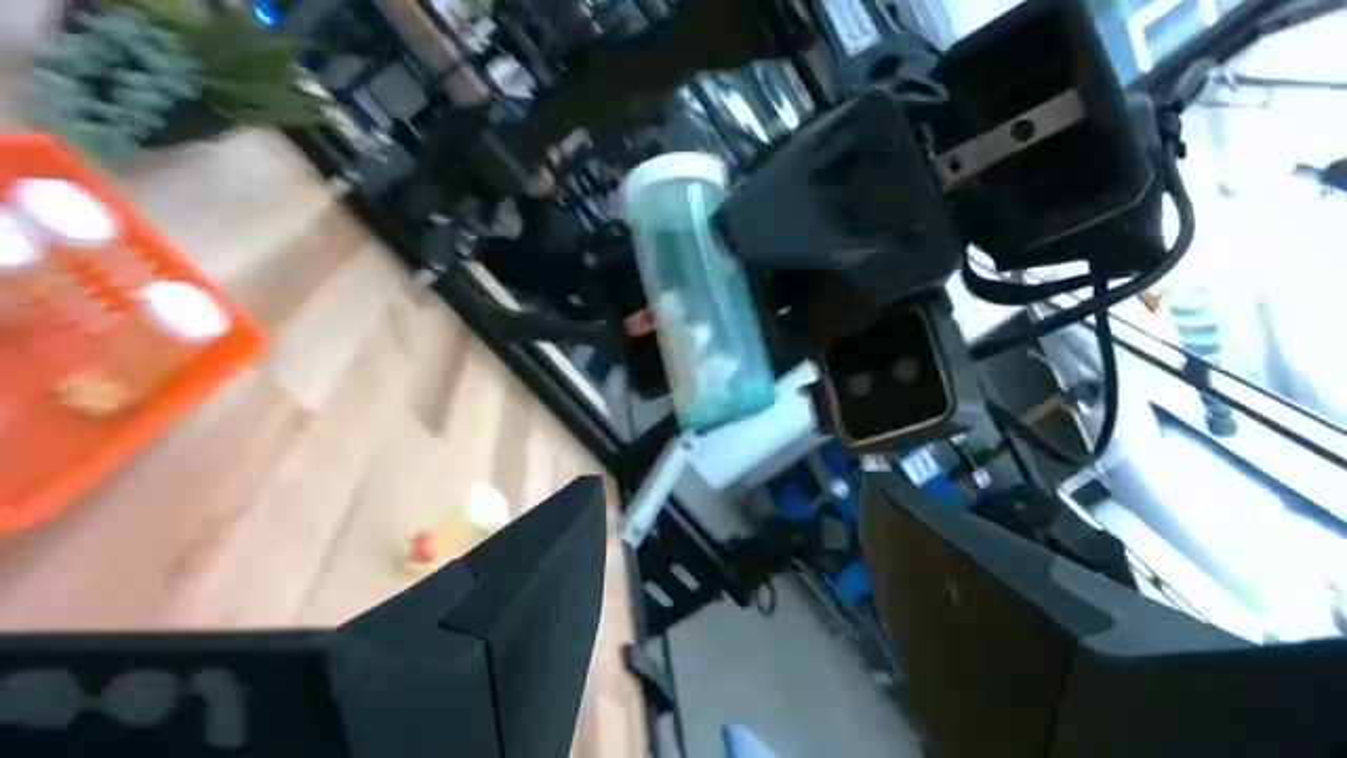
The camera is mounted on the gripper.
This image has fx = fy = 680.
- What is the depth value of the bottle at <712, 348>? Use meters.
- The bottle at <712, 348> sits about 0.155 m away.
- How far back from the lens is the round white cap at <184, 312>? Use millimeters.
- Approximately 264 mm.
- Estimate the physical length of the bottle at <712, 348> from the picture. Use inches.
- Maybe 2.6 in.
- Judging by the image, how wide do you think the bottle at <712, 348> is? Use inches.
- About 0.9 in across.
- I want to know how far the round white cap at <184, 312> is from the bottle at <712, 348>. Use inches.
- approx 9.0 in
